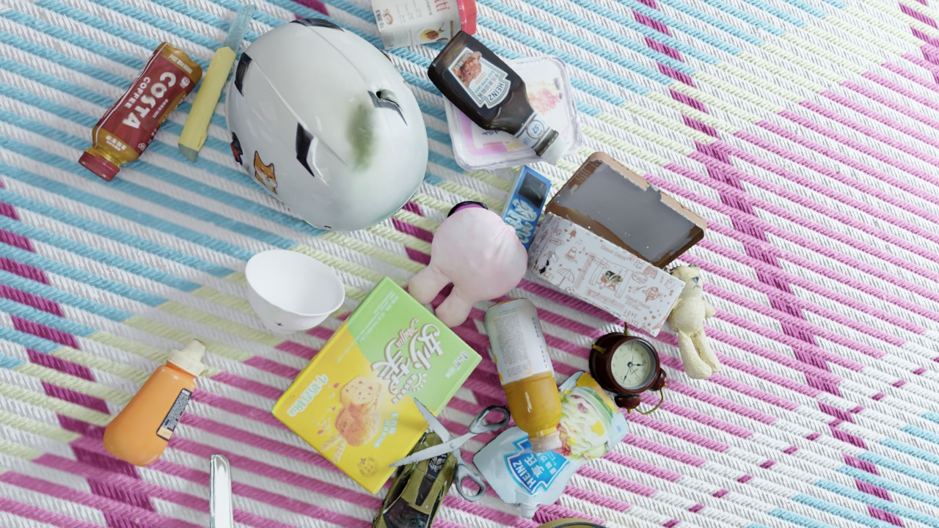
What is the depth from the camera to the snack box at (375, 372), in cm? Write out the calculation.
Edge pixels: (433, 314), (319, 454)
Real size parallel to the image plane: about 21.8 cm
Apparent size = sqrt((433 - 319)^2 + (454 - 314)^2) = 181 px
Focal length: about 670 px
Distance = focal length * real size / apparent size = 670 * 21.8 / 181 = 80.7 cm
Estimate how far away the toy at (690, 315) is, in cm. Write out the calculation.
Edge pixels: (687, 266), (698, 379)
Real size parallel to the image plane: about 15.4 cm
Apparent size = sqrt((698 - 687)^2 + (379 - 266)^2) = 114 px
Distance = focal length * real size / apparent size = 670 * 15.4 / 114 = 90.5 cm
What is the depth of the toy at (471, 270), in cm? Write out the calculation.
Edge pixels: (512, 226), (436, 317)
Real size parallel to the image plane: about 14.7 cm
Apparent size = sqrt((512 - 436)^2 + (317 - 226)^2) = 119 px
Distance = focal length * real size / apparent size = 670 * 14.7 / 119 = 82.8 cm
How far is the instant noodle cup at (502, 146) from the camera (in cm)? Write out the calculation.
Edge pixels: (447, 125), (574, 97)
Real size parallel to the image plane: about 17.1 cm
Apparent size = sqrt((574 - 447)^2 + (125 - 97)^2) = 130 px
Distance = focal length * real size / apparent size = 670 * 17.1 / 130 = 88.1 cm
